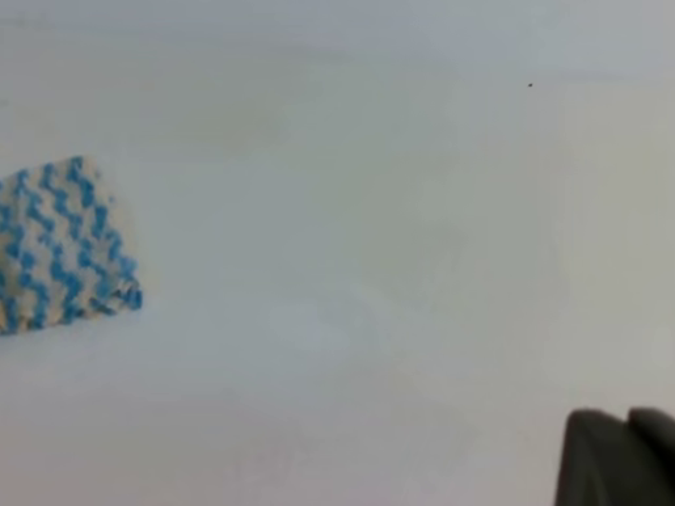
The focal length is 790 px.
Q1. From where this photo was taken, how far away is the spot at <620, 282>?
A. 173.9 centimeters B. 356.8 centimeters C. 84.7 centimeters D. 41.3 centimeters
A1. D

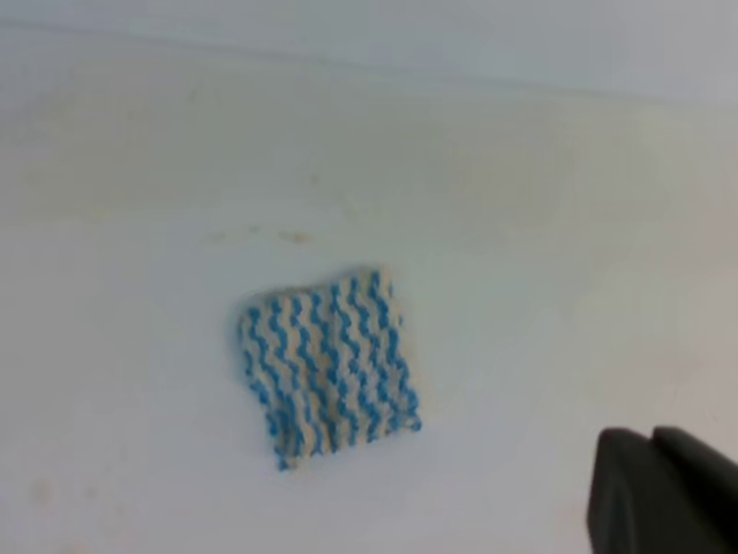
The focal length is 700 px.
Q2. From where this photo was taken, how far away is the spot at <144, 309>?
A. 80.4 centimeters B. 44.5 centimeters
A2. B

